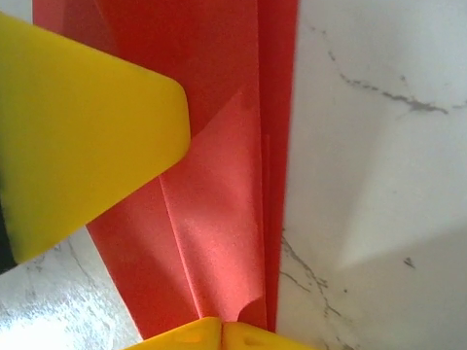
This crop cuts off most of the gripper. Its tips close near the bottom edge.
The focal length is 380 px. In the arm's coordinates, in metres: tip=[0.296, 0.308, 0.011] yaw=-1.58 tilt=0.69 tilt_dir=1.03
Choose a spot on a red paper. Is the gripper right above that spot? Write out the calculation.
Red paper: at (181, 246)
Where the gripper would land: (229, 336)
Offset right in the picture ≈ -0.011 m
Offset up in the picture ≈ 0.022 m
Picture right, in the arm's axes = (cos(yaw), sin(yaw)) = (cos(-1.58), sin(-1.58)) = (-0.009, -1.000)
Picture up, in the arm's axes = (-sin(yaw), cos(yaw)) = (1.000, -0.009)
Move = offset right × picture right + offset up × picture up = -0.011 × (-0.009, -1.000) + 0.022 × (1.000, -0.009) = (0.022, 0.011) m
Target = tip + move = (0.296, 0.308) + (0.022, 0.011) = (0.318, 0.319) m
Length of the move = √(0.022² + 0.011²) = 0.025 m
Lined up (within 0.02 m)? 0.025 ≥ 0.02, so no
